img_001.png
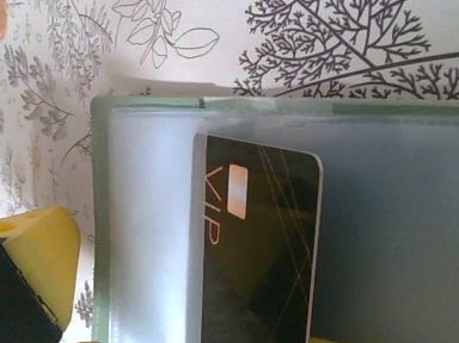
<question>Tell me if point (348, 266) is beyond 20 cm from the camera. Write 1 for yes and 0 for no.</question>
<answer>0</answer>
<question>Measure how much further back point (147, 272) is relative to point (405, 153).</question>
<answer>6.2 cm.</answer>
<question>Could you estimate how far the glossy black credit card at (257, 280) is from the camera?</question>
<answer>9.6 cm.</answer>
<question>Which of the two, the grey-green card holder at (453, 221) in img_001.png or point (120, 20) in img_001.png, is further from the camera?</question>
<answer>Point (120, 20) in img_001.png.</answer>
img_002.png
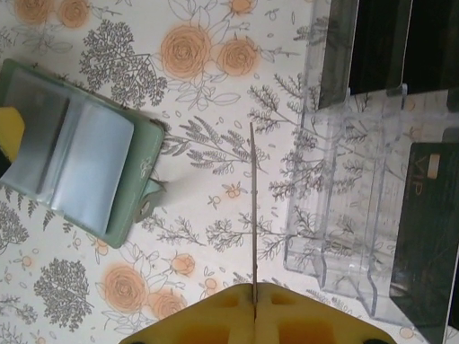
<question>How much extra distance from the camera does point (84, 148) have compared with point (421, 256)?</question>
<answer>12.7 cm.</answer>
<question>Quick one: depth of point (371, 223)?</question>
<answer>23.0 cm.</answer>
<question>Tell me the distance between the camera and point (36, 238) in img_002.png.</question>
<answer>31.4 cm.</answer>
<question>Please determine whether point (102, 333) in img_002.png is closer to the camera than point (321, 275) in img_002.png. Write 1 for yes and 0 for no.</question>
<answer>0</answer>
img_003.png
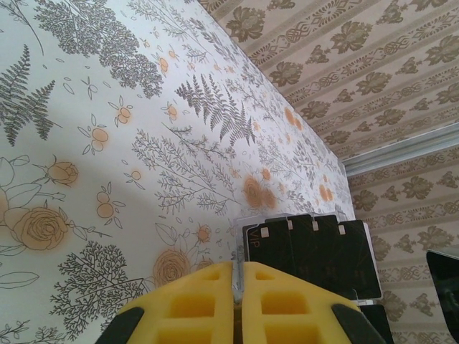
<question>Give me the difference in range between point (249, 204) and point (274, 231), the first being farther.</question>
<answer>4.7 cm.</answer>
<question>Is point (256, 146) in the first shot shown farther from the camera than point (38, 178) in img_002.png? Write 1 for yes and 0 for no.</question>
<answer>0</answer>
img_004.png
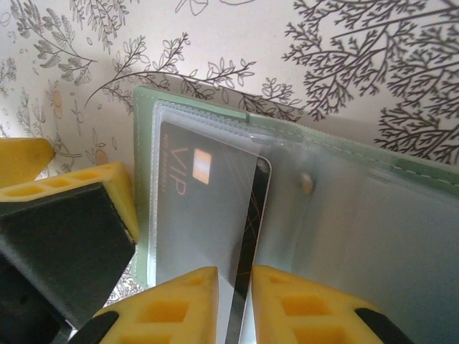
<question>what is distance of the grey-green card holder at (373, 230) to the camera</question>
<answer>7.9 cm.</answer>
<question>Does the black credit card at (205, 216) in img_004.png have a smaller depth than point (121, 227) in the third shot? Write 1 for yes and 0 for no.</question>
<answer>1</answer>
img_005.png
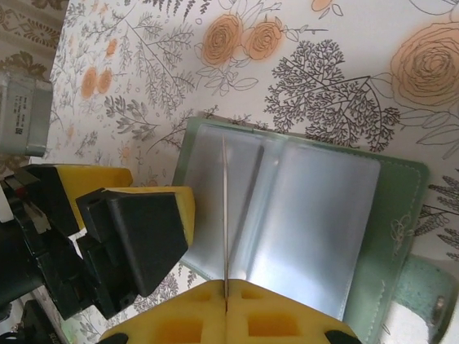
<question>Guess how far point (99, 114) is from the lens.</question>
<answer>35.2 cm.</answer>
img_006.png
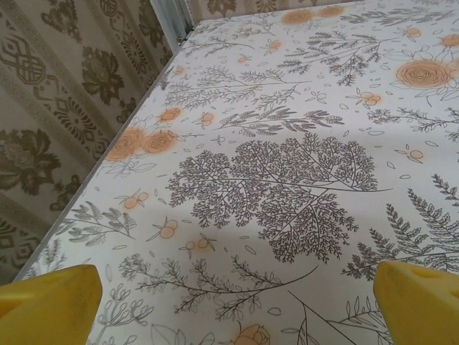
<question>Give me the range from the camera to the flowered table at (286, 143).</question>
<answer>22.7 cm.</answer>
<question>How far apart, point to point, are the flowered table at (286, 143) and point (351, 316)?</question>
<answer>13.0 cm.</answer>
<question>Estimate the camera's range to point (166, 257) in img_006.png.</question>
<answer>19.0 cm.</answer>
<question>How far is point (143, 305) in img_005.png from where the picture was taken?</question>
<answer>25.7 cm.</answer>
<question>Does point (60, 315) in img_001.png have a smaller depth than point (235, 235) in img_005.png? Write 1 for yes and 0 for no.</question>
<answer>1</answer>
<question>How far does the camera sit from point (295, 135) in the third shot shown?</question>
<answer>57.9 cm.</answer>
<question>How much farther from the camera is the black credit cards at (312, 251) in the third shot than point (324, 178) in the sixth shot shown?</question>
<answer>11.0 cm.</answer>
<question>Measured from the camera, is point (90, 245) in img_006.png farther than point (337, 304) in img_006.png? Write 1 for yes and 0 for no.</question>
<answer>1</answer>
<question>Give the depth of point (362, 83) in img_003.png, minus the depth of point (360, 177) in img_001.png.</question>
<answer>51.7 cm.</answer>
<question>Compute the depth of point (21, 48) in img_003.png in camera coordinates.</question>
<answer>19.5 cm.</answer>
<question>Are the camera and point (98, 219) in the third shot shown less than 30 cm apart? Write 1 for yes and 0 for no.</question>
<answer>1</answer>
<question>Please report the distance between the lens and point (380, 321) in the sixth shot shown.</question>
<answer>13.9 cm.</answer>
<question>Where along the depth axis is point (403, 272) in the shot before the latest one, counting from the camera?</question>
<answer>14.2 cm.</answer>
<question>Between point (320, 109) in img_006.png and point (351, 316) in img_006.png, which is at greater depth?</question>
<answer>Point (320, 109) in img_006.png.</answer>
